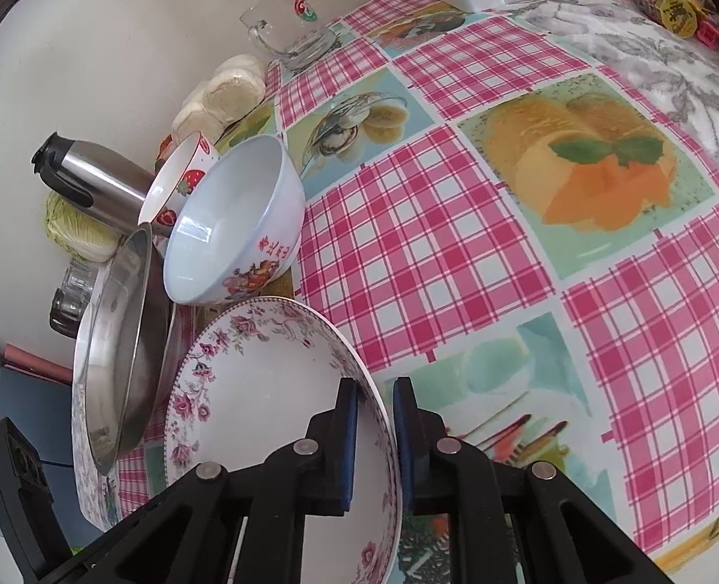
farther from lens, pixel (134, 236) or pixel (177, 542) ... pixel (134, 236)
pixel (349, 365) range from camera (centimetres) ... 11.8
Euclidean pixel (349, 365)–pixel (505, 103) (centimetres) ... 17.5
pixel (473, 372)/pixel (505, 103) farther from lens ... pixel (505, 103)
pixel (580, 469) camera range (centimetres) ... 8.1
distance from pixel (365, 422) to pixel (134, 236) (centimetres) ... 28.7
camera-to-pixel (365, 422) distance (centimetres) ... 11.6
